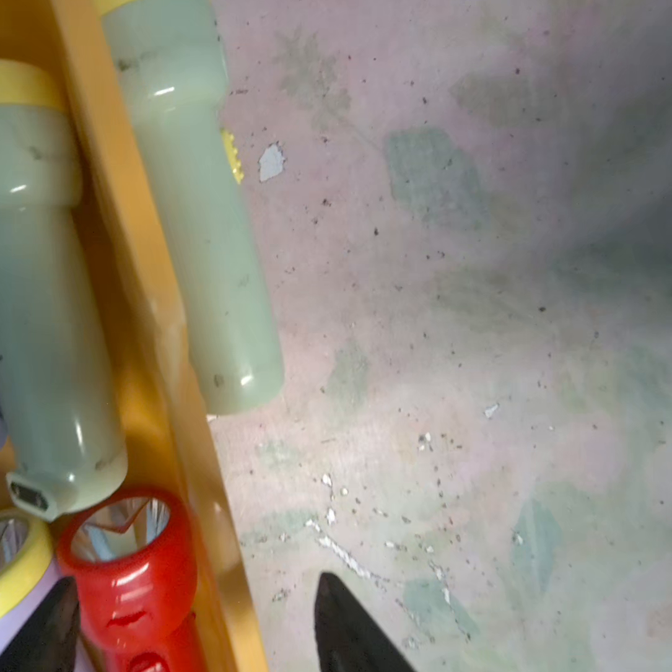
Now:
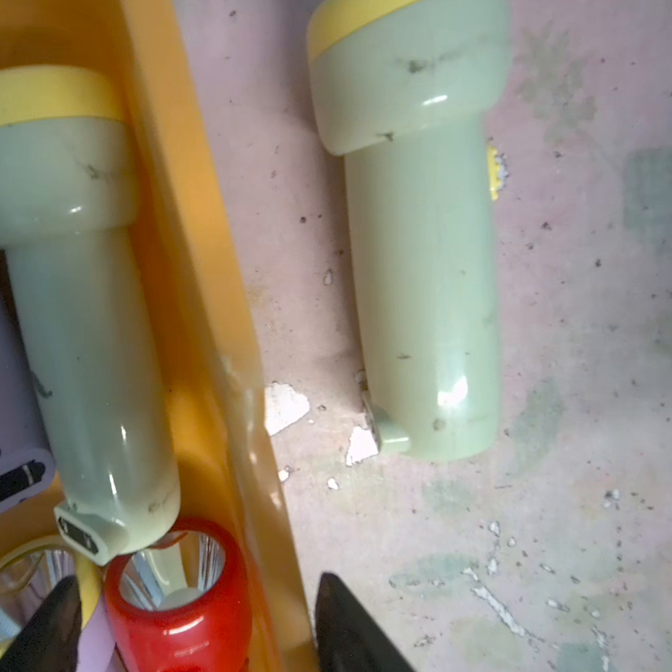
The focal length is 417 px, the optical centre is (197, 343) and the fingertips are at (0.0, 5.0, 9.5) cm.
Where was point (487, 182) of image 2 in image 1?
[227, 163]
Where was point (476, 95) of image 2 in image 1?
[198, 88]
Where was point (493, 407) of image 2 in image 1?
[268, 361]
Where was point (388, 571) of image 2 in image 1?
[237, 532]
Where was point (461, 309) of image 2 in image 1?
[212, 274]
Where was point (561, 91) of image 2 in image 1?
[319, 85]
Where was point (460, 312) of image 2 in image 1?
[213, 277]
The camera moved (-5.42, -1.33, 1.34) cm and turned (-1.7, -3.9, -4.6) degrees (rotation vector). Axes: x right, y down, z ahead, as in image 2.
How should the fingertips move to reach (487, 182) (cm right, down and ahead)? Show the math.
Same point in image 1: (227, 163)
Lens distortion: small
Corrected for the turn = (227, 163) rotated by (1.7, 3.9, 4.6) degrees = (272, 151)
Disparity in x = 272 - 487 = -215 px
Pixels from centre = 272 - 197 = 75 px
Depth = (focal length · move right - pixels from centre · move ahead) / disparity = (417 · (-5.42) - 75 · 1.34) / (-215) = (-2260.14 - 100.5) / (-215) = -2360.64 / (-215) = 11.0 cm
Right of the camera ≈ 7.7 cm
Down from the camera ≈ -4.0 cm
From the fingertips = (right, down, depth) - fingertips = (7.7, -4.0, 11.0) - (0.0, 5.0, 9.5) = (7.7, -9.0, 1.5) cm
If I closed now, would that point be between the fingertips? no
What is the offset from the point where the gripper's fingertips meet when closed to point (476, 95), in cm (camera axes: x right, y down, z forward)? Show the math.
Same point in image 1: (198, 88)
Lens distortion: small
Corrected for the turn = (198, 88) rotated by (1.7, 3.9, 4.6) degrees = (248, 72)
Disparity in x = 248 - 476 = -228 px
Pixels from centre = 248 - 197 = 51 px
Depth = (focal length · move right - pixels from centre · move ahead) / disparity = (417 · (-5.42) - 51 · 1.34) / (-228) = (-2260.14 - 68.34) / (-228) = -2328.48 / (-228) = 10.2 cm
Right of the camera ≈ 6.9 cm
Down from the camera ≈ -5.7 cm
From the fingertips = (right, down, depth) - fingertips = (6.9, -5.7, 10.2) - (0.0, 5.0, 9.5) = (6.9, -10.7, 0.7) cm
If I closed now, would that point be between the fingertips? no
